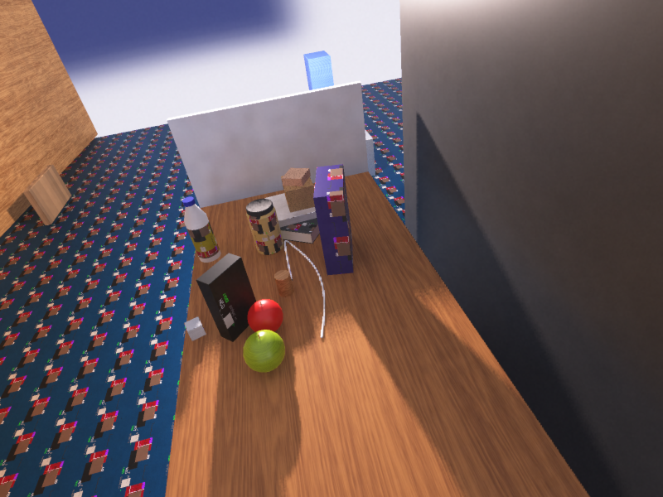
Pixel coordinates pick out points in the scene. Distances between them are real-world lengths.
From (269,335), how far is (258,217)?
1.197 ft

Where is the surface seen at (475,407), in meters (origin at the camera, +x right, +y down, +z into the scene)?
(0.245, 0.271, 0.675)

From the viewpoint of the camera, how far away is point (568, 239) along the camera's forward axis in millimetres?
679

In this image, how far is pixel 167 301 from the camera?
2.245 metres

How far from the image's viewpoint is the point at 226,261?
0.818 metres

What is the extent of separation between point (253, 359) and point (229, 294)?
0.148m

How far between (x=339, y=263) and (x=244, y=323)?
26.8 centimetres

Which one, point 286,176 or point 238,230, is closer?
point 286,176

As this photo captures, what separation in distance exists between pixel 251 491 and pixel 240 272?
0.398 metres

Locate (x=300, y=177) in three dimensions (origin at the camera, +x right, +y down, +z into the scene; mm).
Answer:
(-88, -200, 1121)

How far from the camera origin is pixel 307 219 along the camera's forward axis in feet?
3.796

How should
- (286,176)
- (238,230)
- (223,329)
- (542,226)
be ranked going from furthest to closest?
(238,230) > (286,176) > (223,329) > (542,226)

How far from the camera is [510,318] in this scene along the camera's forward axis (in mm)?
943

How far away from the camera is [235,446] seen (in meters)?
0.677

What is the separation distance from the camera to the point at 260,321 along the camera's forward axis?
2.715 feet

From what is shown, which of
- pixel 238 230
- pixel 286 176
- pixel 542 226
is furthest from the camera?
pixel 238 230

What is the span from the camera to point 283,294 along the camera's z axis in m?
0.953

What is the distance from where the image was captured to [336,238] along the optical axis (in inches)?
36.73

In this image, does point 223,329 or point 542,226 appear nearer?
point 542,226

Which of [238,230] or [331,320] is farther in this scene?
[238,230]

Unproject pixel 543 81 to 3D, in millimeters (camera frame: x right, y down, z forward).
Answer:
(348, -275, 653)

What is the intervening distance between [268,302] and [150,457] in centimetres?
111.0

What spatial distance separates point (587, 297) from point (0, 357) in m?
2.609
